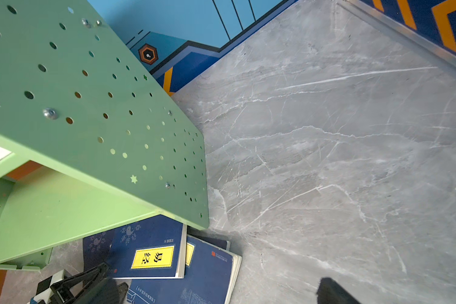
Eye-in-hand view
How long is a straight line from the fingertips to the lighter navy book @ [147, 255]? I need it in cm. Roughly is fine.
30

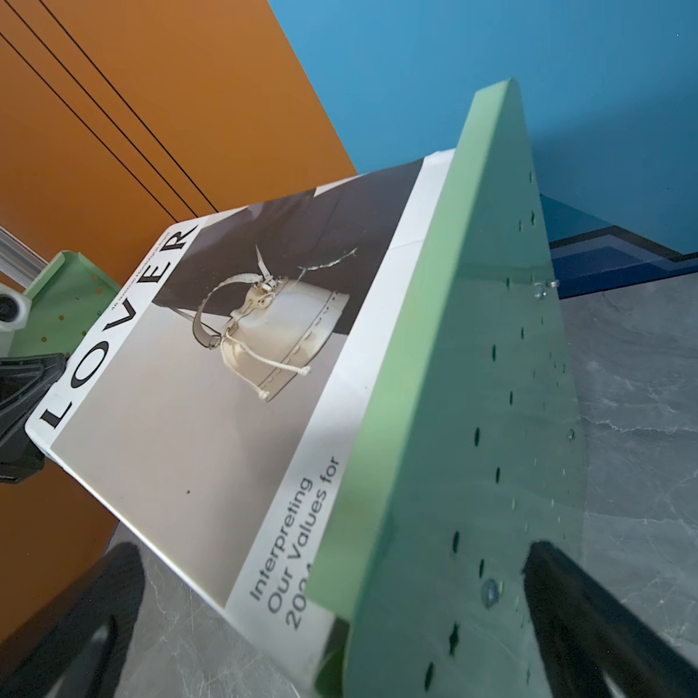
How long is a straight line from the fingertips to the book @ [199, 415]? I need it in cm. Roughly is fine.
8

